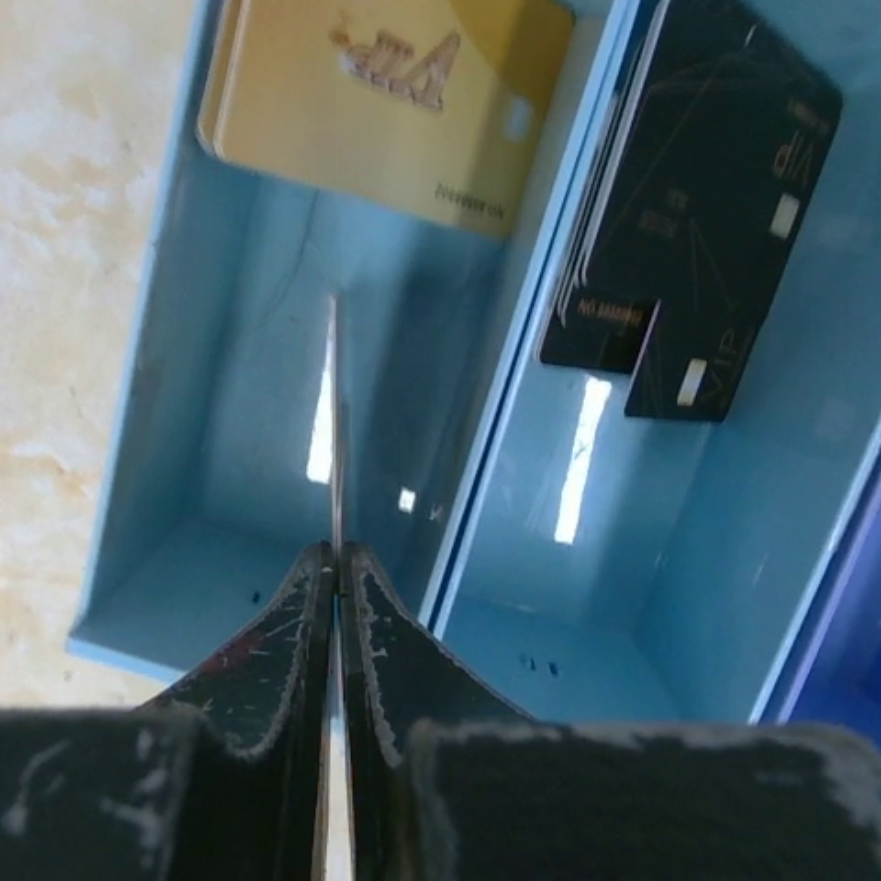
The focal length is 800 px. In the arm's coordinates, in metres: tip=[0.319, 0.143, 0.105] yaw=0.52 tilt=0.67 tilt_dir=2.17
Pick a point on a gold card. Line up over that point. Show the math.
Gold card: pixel (384, 92)
Where the gripper would land: (361, 456)
Gap right in the picture ≈ 0.006 m
Gap up in the picture ≈ 0.087 m
Picture right, in the arm's axes = (cos(yaw), sin(yaw)) = (cos(0.52), sin(0.52)) = (0.868, 0.497)
Picture up, in the arm's axes = (-sin(yaw), cos(yaw)) = (-0.497, 0.868)
Move = gap right × picture right + gap up × picture up = 0.006 × (0.868, 0.497) + 0.087 × (-0.497, 0.868) = (-0.038, 0.078) m
New position = tip + move = (0.319, 0.143) + (-0.038, 0.078) = (0.281, 0.221) m
Length of the move = √((-0.038)² + 0.078²) = 0.087 m
Already lined up (within 0.02 m)? 0.087 ≥ 0.02, so no
